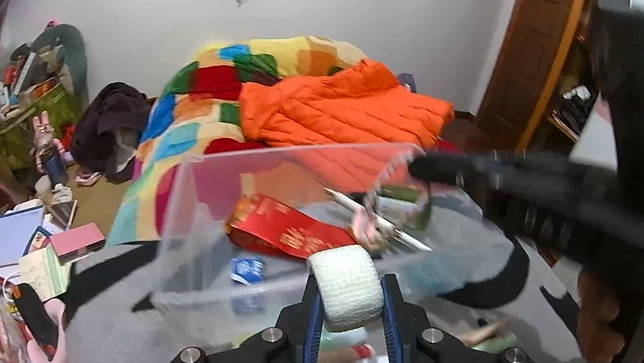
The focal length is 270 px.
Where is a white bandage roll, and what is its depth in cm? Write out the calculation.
Location: (349, 287)
Edges: (336, 247), (359, 326)
Size in the image = √((359 - 336)² + (326 - 247)²) = 82 px
Actual size ≈ 3.4 cm
Depth = focal length · actual size / size in the image = 270 · 3.4 / 82 = 11.2 cm
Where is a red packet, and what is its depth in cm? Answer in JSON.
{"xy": [282, 229], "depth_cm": 25.0}
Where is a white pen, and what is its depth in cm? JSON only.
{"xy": [380, 222], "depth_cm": 27.9}
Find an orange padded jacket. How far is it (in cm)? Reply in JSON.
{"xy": [343, 109], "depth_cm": 55.2}
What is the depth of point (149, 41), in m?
0.986
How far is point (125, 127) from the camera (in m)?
0.576
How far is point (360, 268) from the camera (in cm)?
10.9
